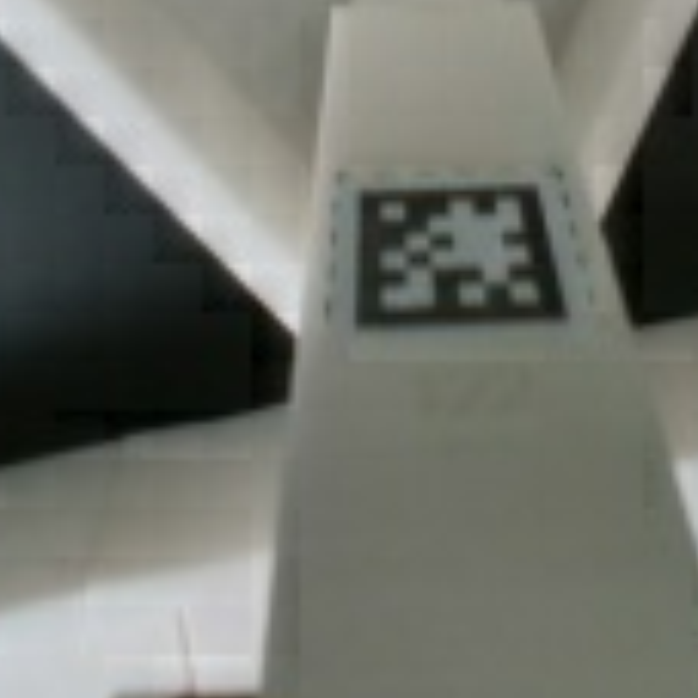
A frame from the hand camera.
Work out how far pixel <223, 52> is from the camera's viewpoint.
6.9in.
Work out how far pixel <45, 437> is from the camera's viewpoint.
7.8in.
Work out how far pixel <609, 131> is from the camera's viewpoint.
6.5in.
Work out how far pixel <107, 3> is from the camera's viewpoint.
6.5in.
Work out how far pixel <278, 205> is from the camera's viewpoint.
6.8in.
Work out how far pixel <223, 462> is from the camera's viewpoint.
7.3in.
